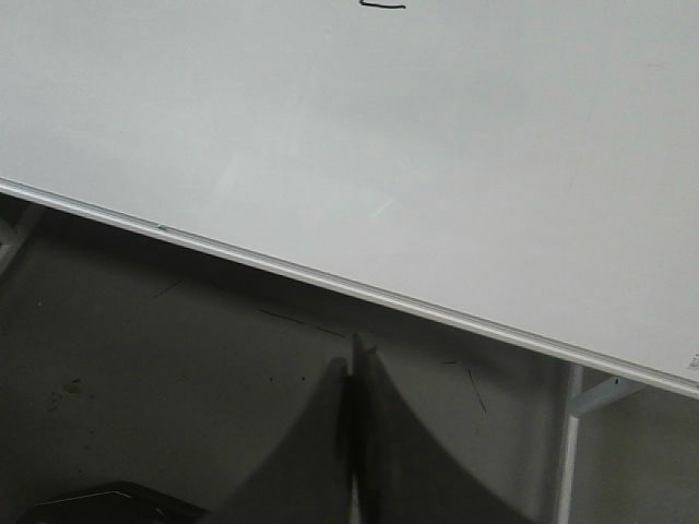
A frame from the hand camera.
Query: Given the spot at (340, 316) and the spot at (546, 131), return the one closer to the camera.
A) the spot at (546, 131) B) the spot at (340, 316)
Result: A
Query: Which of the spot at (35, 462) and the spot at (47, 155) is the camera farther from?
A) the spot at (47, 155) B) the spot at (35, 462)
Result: B
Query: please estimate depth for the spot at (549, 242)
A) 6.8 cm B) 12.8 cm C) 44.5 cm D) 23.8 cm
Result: C
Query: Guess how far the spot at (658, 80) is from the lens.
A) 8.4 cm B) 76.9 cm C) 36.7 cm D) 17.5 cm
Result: C
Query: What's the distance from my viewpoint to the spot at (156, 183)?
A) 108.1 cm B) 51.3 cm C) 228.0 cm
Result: B
